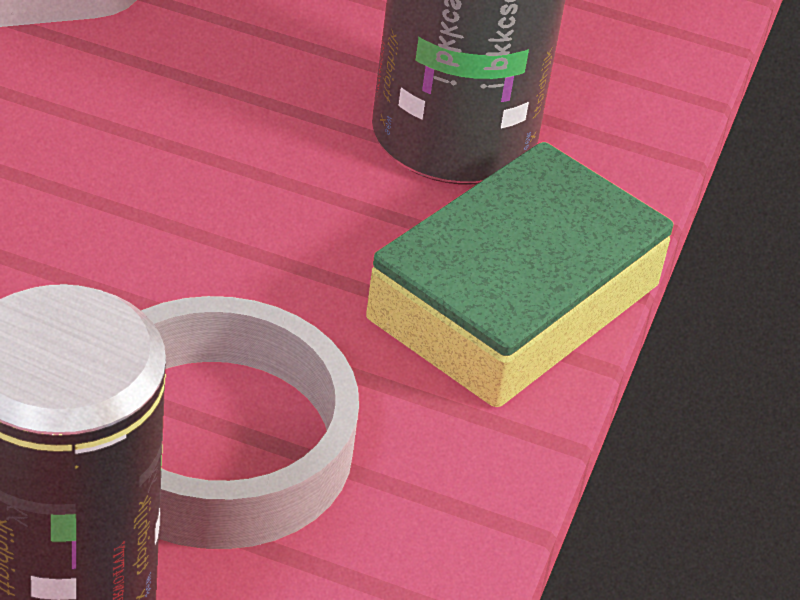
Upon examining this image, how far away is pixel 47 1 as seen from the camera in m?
0.843

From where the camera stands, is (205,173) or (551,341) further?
(205,173)

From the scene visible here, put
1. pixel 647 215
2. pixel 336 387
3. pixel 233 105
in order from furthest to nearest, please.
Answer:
pixel 233 105, pixel 647 215, pixel 336 387

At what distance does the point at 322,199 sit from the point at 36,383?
282 mm

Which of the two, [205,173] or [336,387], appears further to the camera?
[205,173]

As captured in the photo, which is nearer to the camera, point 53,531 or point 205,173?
point 53,531

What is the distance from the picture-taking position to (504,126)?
2.568 feet

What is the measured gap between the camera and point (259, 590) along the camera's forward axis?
25.56 inches

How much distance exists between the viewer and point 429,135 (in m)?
0.785

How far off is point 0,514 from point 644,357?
1504 mm

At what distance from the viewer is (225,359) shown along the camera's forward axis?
28.30 inches

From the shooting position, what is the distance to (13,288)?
735mm

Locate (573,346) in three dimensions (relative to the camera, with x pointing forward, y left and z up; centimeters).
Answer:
(73.8, -6.2, -1.6)

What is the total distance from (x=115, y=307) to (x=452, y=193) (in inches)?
10.89

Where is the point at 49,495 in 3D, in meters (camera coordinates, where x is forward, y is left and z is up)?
(0.530, 0.089, -0.050)

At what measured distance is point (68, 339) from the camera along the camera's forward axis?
1.744 ft

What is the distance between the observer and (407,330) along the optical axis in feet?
2.387

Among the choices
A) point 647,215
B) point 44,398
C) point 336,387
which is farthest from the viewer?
point 647,215

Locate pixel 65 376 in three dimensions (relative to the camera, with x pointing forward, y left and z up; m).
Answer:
(0.522, 0.084, -0.019)

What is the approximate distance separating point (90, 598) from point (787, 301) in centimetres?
159.8

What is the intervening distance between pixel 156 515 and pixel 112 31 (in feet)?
1.093

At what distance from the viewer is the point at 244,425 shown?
699mm

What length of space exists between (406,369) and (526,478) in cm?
6.2
